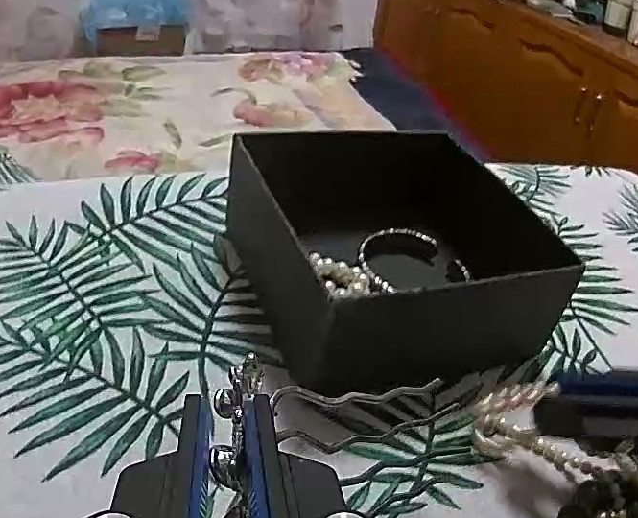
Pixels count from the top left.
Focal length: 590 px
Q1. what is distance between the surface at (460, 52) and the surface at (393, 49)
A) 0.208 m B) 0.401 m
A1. B)

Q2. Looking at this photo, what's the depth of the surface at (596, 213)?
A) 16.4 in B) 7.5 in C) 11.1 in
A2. A)

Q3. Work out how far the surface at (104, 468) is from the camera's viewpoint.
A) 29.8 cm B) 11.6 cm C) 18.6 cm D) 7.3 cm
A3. C)

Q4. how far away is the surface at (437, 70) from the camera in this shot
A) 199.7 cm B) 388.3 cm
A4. A)

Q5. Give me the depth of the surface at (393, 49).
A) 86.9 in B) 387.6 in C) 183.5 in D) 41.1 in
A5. A)

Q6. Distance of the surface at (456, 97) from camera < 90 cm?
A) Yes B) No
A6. B)

